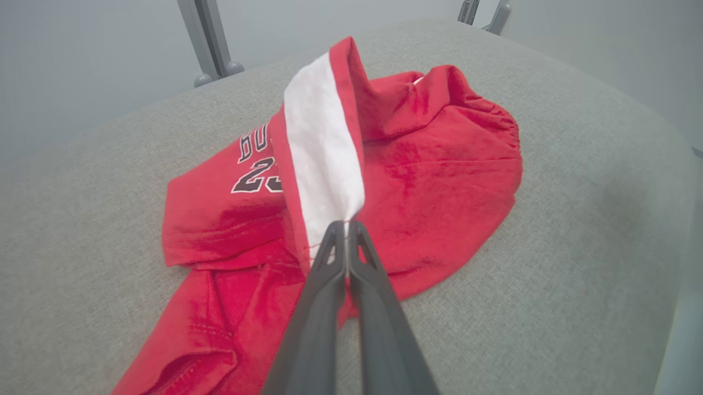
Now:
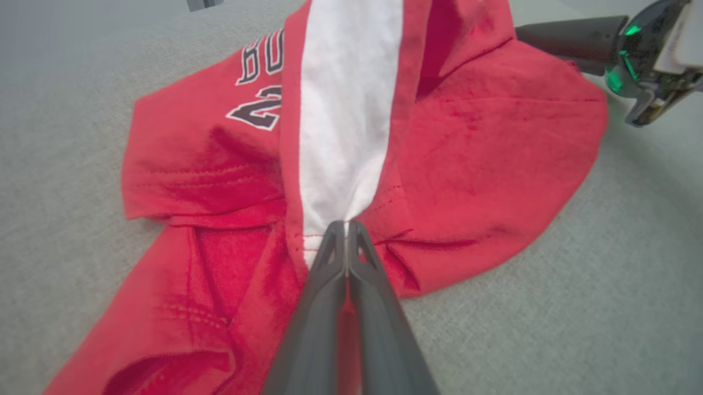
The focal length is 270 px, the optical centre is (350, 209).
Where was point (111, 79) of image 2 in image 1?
[144, 155]
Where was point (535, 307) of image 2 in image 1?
[460, 322]
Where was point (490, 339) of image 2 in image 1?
[421, 347]
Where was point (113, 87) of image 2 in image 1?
[146, 162]
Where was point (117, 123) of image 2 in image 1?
[151, 192]
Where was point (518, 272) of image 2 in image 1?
[448, 295]
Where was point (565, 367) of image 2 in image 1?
[483, 369]
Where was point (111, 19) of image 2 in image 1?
[136, 82]
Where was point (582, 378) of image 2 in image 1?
[497, 378]
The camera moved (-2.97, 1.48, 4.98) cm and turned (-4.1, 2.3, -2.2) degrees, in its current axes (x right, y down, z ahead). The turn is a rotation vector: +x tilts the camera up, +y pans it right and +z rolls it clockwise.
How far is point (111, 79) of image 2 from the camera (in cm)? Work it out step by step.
Same point in image 1: (144, 155)
Lens distortion: too large to triangulate
Depth by eye ≈ 16.8 cm
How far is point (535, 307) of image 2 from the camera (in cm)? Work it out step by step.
Same point in image 1: (460, 322)
Lens distortion: small
Corrected for the turn = (460, 322) rotated by (4.1, -2.3, 2.2) degrees = (441, 302)
Shift in x = 441 − 535 = -94 px
Pixels from centre = 441 − 350 = 91 px
Depth = (focal length × move right − pixels from centre × move ahead) / shift = (270 × (-2.97) − 91 × 4.98) / (-94) = (-801.9 − 453.18) / (-94) = -1255.08 / (-94) = 13.4 cm
